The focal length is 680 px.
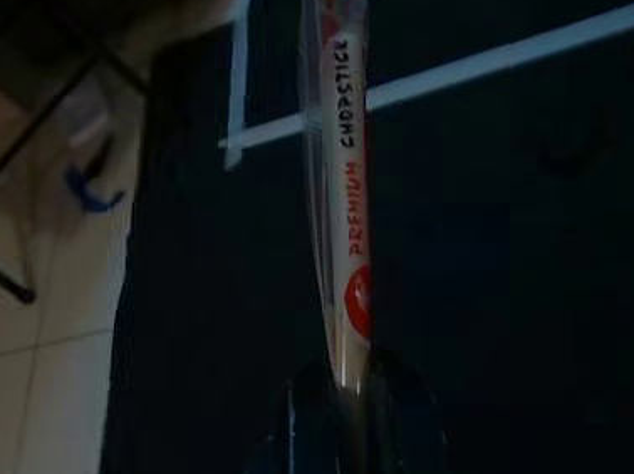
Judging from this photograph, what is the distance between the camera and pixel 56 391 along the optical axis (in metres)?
0.994

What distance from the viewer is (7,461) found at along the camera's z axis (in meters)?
0.978

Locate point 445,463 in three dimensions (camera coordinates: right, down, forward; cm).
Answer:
(1.5, 2.6, 7.7)

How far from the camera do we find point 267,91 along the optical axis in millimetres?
1065

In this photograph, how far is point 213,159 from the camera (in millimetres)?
1051

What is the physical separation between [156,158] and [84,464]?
495 millimetres

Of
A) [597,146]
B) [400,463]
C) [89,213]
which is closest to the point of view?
[400,463]

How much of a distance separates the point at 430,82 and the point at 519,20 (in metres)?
0.134

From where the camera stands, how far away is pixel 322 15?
4.86 inches

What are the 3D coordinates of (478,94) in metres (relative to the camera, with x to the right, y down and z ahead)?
(0.203, -0.179, 0.877)

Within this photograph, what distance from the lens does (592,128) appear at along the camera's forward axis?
783mm

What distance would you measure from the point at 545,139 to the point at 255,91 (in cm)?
46.8

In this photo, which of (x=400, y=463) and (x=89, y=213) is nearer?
(x=400, y=463)

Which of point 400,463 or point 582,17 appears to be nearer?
point 400,463

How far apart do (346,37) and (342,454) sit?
0.072 meters

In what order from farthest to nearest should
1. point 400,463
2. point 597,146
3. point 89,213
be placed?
point 89,213 → point 597,146 → point 400,463

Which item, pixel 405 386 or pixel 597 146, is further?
pixel 597 146

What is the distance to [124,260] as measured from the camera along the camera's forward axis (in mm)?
1047

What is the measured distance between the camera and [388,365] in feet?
0.306

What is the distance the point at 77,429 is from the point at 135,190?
393 mm

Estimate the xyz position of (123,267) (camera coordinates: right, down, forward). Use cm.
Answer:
(-30.0, 4.6, 104.6)

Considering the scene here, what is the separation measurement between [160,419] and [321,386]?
0.843 meters

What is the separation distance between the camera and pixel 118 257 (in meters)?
1.062
